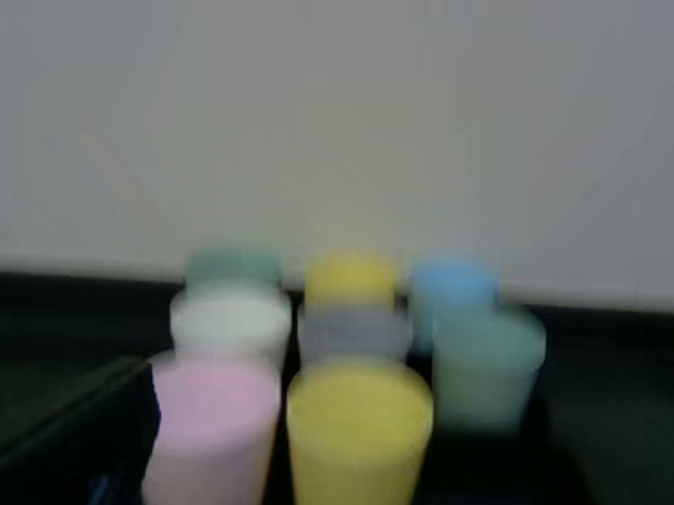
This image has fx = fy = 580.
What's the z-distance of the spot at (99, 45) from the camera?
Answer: The estimated depth of the spot at (99, 45) from the camera is 45.3 centimetres.
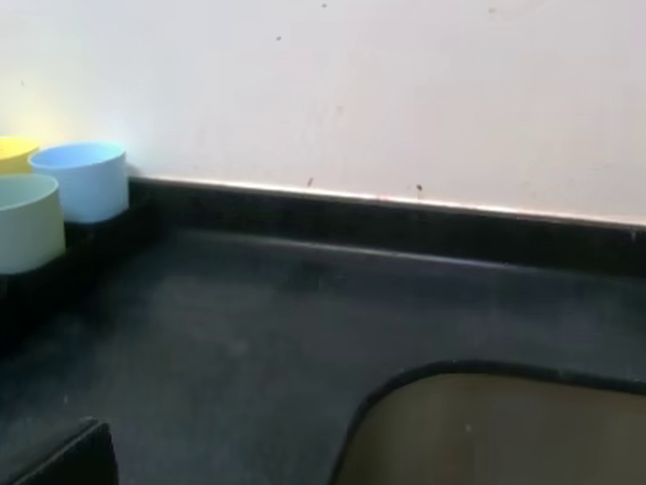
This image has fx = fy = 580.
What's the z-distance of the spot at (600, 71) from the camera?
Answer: The estimated depth of the spot at (600, 71) from the camera is 40.7 centimetres.
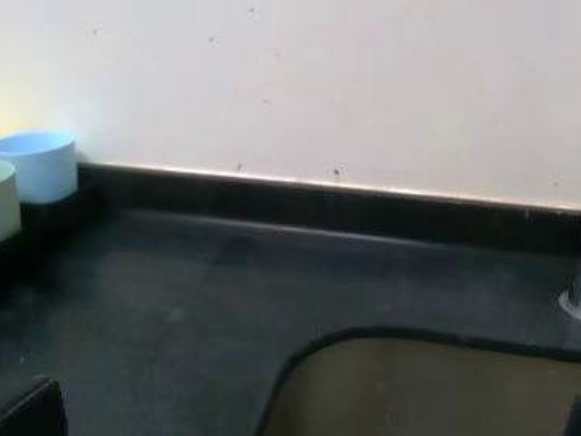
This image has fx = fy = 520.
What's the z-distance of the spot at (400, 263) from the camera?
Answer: The estimated depth of the spot at (400, 263) from the camera is 45.2 centimetres.
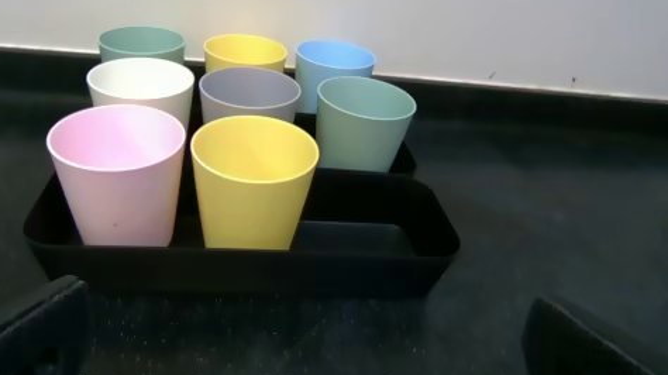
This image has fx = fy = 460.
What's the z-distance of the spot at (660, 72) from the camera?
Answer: The estimated depth of the spot at (660, 72) from the camera is 55.3 centimetres.
